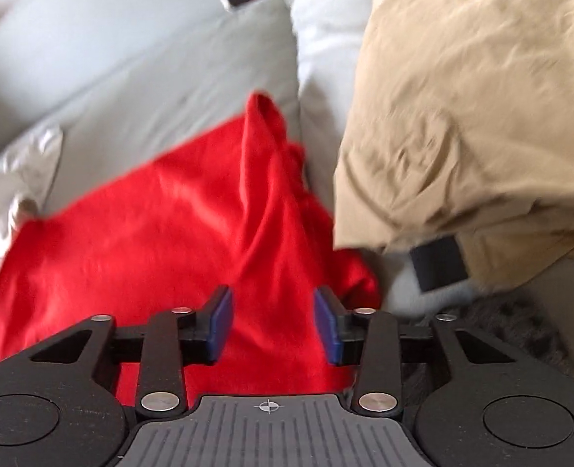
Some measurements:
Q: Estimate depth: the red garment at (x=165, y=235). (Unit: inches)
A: 11.4 inches
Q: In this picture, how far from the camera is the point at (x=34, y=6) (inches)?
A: 21.0 inches
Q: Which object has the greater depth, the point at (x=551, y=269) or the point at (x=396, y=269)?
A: The point at (x=396, y=269)
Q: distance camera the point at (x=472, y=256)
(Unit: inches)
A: 7.3 inches
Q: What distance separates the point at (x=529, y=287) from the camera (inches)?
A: 6.9 inches
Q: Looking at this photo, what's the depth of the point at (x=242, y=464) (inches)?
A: 1.8 inches
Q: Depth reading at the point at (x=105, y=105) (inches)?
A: 21.1 inches
